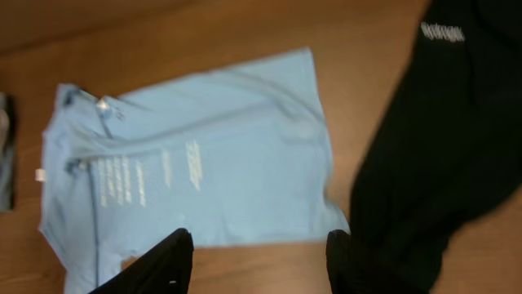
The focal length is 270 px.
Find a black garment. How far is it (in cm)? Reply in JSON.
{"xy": [439, 175], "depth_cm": 40.5}
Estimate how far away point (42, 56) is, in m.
0.65
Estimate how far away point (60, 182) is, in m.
0.58
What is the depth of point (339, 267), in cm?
8.0
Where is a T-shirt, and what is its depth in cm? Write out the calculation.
Pixel: (196, 154)
Edge pixels: (163, 83), (197, 246)
Apparent span = √((197 - 163)² + (246 - 83)²) = 167 px
Actual span ≈ 33.7 cm
Distance = focal length · actual span / apparent span = 270 · 33.7 / 167 = 54.5 cm
